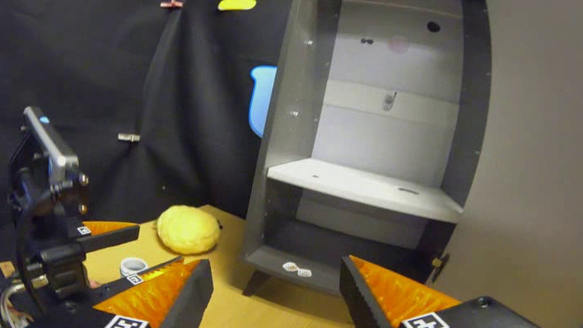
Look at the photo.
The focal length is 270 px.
Which one is farther, camera-wise: the spot at pixel (407, 58) or the spot at pixel (120, 199)? the spot at pixel (120, 199)
What's the straight distance from the spot at pixel (146, 226) over to the spot at pixel (120, 199)? ~17.7 cm
How far is the spot at pixel (227, 100) from where the picture was taken? ~77.2 cm
what depth is the spot at pixel (146, 226) at ~66.9 cm
What's the camera depth reading for the spot at pixel (230, 69)? ~75.3 cm
